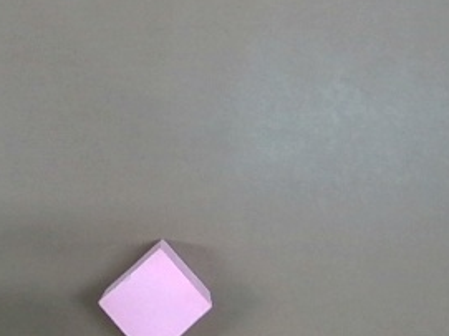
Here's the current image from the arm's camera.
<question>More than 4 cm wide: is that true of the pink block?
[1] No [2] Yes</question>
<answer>2</answer>
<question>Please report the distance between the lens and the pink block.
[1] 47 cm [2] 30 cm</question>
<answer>1</answer>
